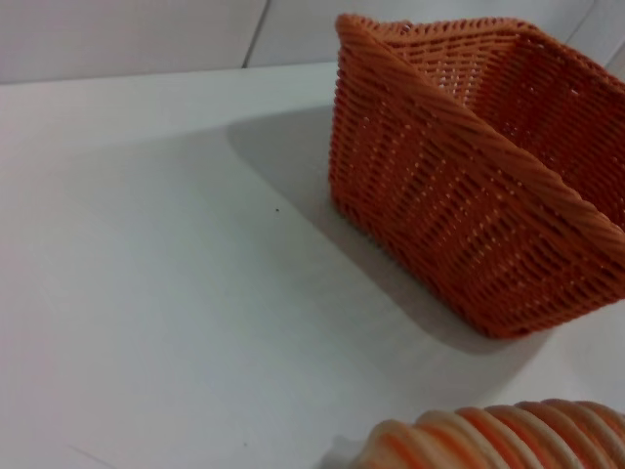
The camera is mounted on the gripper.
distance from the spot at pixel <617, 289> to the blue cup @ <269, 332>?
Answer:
This photo doesn't show any blue cup.
Locate the basket and estimate the distance from the camera (mm).
Answer:
<459, 194>, 275 mm
What's the range from the camera to the spot at pixel <158, 258>?
Answer:
259 mm
